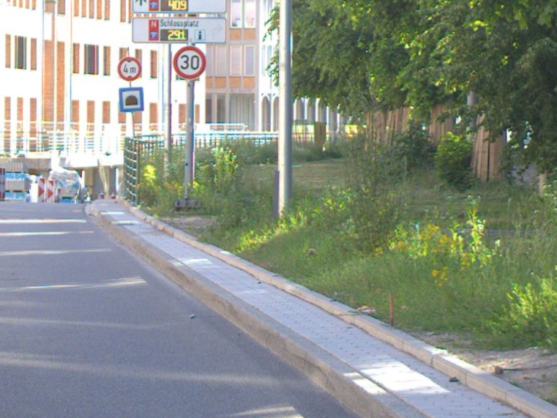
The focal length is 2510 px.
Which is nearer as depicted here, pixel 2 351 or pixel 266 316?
pixel 2 351

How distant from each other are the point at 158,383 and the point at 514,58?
30.5m

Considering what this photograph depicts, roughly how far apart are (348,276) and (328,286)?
404mm

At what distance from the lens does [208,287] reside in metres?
23.9

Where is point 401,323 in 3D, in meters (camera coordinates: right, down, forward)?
(0.81, 0.76, 16.69)

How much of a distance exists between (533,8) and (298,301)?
20.6 m

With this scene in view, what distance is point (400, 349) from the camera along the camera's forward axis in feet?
51.3

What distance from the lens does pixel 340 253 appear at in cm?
2346

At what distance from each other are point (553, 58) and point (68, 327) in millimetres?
25150

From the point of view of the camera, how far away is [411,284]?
1914 centimetres

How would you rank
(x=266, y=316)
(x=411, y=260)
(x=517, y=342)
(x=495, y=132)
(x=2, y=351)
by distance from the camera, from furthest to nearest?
(x=495, y=132) > (x=411, y=260) > (x=266, y=316) > (x=2, y=351) > (x=517, y=342)

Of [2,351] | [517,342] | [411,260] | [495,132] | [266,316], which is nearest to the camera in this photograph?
[517,342]

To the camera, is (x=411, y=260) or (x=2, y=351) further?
(x=411, y=260)

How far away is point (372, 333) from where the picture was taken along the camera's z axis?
16.8 meters

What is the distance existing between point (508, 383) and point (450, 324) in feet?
10.3

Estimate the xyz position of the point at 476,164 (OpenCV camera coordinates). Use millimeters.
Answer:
(4147, -936, 52800)

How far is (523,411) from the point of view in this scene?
485 inches

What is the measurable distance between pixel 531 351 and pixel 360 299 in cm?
450

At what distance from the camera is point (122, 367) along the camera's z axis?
16.1 metres

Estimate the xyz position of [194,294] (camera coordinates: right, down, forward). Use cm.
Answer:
(-78, 79, 2312)

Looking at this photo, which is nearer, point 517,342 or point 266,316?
point 517,342

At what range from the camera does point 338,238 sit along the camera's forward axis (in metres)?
25.0

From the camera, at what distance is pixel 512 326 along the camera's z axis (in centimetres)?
1547
